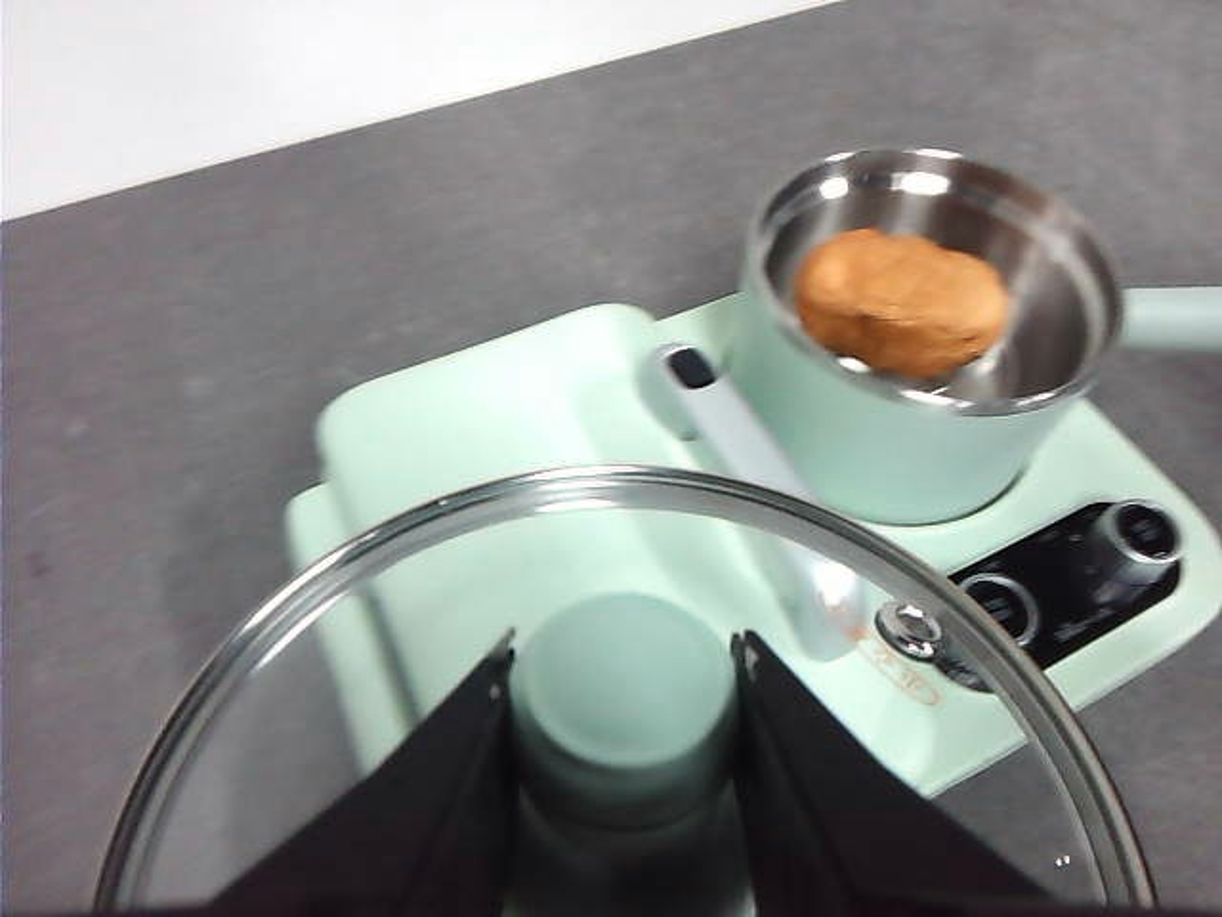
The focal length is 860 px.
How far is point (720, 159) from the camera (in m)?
0.639
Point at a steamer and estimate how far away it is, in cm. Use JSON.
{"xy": [869, 436], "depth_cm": 34.9}
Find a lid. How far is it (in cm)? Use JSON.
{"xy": [631, 690], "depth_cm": 10.6}
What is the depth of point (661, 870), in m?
0.106
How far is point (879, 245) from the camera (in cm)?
39.5
